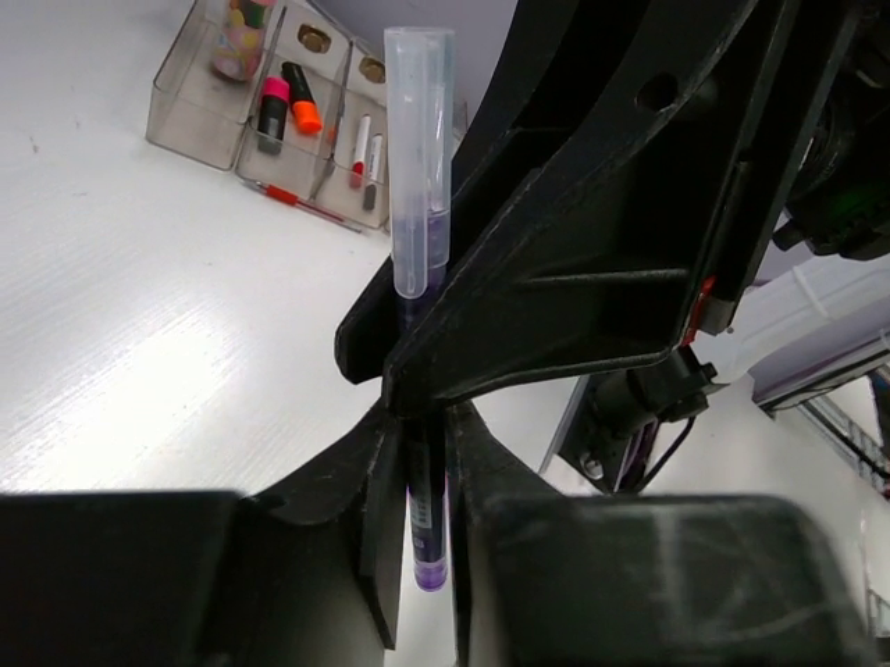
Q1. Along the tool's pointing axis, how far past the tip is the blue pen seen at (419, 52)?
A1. 0.8 cm more.

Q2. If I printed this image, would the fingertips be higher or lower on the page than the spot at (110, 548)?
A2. In the image, the fingertips appear higher than the spot at (110, 548).

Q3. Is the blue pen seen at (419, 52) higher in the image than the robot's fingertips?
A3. Yes.

